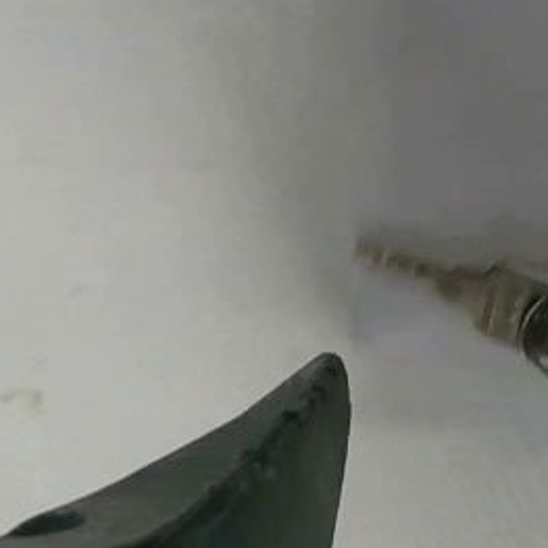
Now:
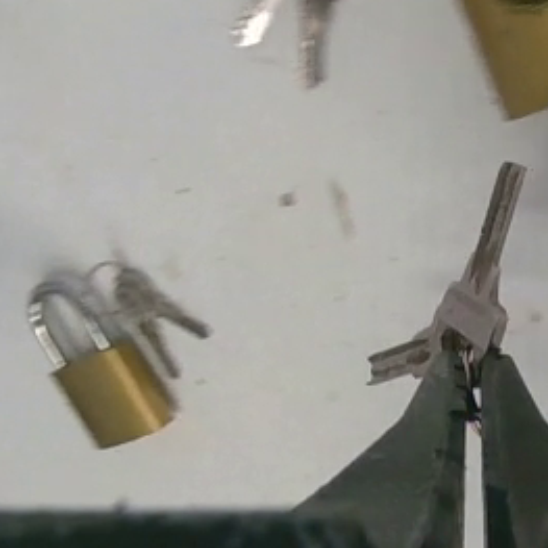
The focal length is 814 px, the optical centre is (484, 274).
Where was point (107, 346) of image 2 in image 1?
out of view
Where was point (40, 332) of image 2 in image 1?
out of view
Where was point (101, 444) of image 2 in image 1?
out of view
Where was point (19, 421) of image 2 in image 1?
out of view
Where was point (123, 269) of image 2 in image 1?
out of view
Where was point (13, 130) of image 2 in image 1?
out of view
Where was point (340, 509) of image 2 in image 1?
on the gripper
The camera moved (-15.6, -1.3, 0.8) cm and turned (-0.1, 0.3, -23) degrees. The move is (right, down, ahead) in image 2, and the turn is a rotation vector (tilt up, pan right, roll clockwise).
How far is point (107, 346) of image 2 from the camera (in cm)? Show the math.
Match in image 1: out of view, so can't triangulate
Depth by eye ≈ 25.6 cm
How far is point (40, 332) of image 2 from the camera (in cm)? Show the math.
Match in image 1: out of view, so can't triangulate
Depth by eye ≈ 27.4 cm
